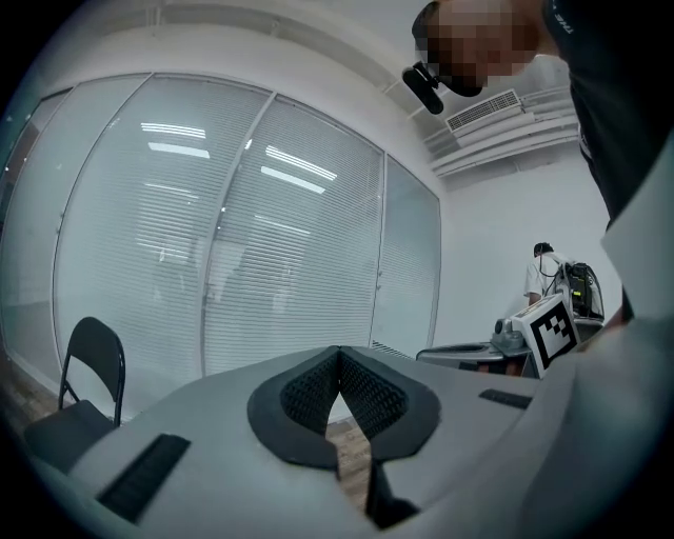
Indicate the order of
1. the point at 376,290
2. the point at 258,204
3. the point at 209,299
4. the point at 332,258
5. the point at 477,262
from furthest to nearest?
the point at 477,262
the point at 376,290
the point at 332,258
the point at 258,204
the point at 209,299

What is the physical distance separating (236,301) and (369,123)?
75.33 inches

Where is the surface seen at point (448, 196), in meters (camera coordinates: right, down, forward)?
(1.650, -1.096, 1.988)

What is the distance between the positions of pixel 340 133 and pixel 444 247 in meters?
1.758

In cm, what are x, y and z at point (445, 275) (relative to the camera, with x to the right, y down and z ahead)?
(135.3, 7.8, 177.3)

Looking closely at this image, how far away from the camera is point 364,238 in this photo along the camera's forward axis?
3.812 ft

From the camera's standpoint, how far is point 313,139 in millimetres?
970

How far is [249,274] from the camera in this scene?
0.774 meters

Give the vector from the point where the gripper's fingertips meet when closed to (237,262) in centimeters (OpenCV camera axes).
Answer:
(-52.9, -8.7, 63.4)

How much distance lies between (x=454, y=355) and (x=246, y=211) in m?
0.977

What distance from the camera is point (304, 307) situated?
3.032 feet

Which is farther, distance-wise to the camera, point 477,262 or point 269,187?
point 477,262

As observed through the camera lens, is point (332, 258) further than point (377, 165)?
No

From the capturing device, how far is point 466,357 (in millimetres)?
133

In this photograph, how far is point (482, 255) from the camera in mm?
1518

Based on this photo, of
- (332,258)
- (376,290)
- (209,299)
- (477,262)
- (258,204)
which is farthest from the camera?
(477,262)

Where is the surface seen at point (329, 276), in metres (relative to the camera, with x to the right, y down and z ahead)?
(-0.057, 0.046, 1.008)

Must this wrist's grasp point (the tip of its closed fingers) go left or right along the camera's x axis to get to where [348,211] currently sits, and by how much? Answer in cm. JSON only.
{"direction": "right", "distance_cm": 6.3}

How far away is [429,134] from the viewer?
6.006 feet

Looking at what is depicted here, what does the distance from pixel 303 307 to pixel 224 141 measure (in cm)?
111.9

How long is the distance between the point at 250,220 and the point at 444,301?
2150 mm

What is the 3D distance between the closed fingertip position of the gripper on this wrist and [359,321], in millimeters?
1072

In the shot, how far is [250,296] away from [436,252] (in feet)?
6.409

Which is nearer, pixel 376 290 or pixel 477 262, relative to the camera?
pixel 376 290

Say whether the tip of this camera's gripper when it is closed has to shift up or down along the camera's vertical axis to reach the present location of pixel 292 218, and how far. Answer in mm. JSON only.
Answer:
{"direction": "up", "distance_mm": 354}

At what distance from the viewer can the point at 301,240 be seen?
0.925 m

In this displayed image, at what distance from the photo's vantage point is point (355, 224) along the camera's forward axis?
44.25 inches
